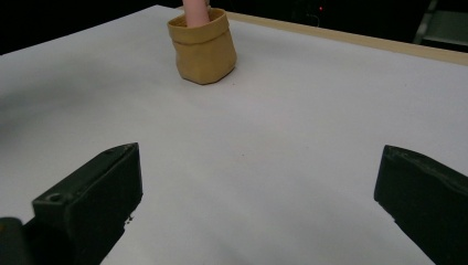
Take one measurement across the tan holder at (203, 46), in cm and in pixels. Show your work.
Physical size ~ 7.3 cm
Edges: (177, 53), (232, 40)
Size in pixels = sqrt((232 - 177)**2 + (53 - 40)**2) = 57 px
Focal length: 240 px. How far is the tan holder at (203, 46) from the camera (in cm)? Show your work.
Distance = focal length * physical size / size in pixels = 240 * 7.3 / 57 = 30.7 cm
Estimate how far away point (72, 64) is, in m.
0.414
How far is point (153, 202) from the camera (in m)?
0.197
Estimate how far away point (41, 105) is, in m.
0.324
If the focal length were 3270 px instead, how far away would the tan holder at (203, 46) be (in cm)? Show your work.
Distance = focal length * physical size / size in pixels = 3270 * 7.3 / 57 = 418.8 cm
